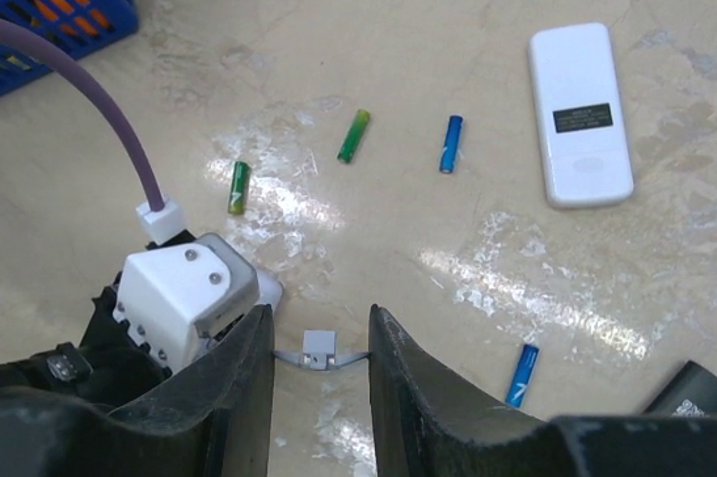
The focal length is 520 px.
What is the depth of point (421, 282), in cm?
38.0
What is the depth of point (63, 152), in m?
0.47
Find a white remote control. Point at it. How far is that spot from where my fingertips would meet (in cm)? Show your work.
Where the fingertips would meet: pixel (322, 317), depth ≈ 14.9 cm
White remote control: pixel (586, 161), depth ≈ 35.0 cm
Forward = object depth − fingertip depth = 35.0 − 14.9 = 20.1 cm
Right of the fingertips ≈ 17.8 cm
Down from the fingertips ≈ -8.2 cm
Total distance = √(forward² + right² + down²) = √(20.1² + 17.8² + (-8.2)²) = 28.1 cm
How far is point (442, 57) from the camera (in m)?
0.41
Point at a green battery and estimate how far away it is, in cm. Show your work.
Pixel: (362, 117)
Edge pixels: (342, 161), (366, 110)
Size in the image = √((366 − 342)² + (161 − 110)²) = 56 px
True size ≈ 4.4 cm
Distance from the camera = focal length × true size / size in the image = 520 × 4.4 / 56 = 40.9 cm
